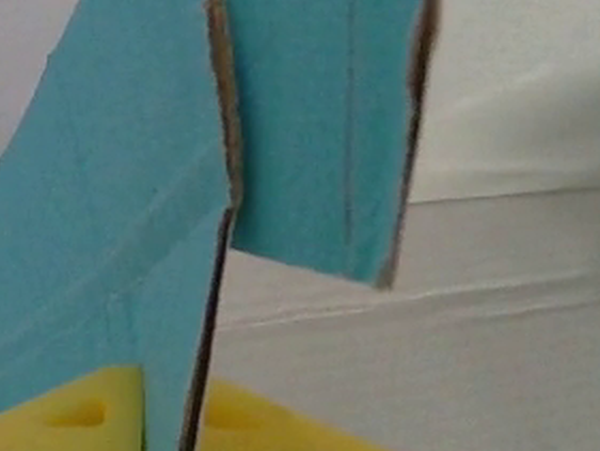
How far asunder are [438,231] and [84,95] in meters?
0.15

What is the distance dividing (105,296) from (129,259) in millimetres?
10

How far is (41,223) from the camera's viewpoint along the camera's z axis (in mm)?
121

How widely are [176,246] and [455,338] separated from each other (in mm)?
154

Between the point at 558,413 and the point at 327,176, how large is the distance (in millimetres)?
185

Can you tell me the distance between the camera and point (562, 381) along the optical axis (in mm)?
236

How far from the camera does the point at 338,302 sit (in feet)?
0.70

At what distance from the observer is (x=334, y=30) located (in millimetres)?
65

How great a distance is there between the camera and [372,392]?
0.21 m

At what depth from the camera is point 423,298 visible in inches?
8.80

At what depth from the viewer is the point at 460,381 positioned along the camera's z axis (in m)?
0.22

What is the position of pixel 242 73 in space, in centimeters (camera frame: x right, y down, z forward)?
(-0.5, -1.3, 7.2)

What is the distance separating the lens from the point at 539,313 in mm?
239

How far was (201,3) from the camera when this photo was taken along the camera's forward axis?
72 millimetres

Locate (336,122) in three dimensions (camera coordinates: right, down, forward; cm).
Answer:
(0.3, -0.8, 6.5)

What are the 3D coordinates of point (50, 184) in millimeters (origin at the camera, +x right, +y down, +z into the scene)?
(-35, -6, 115)
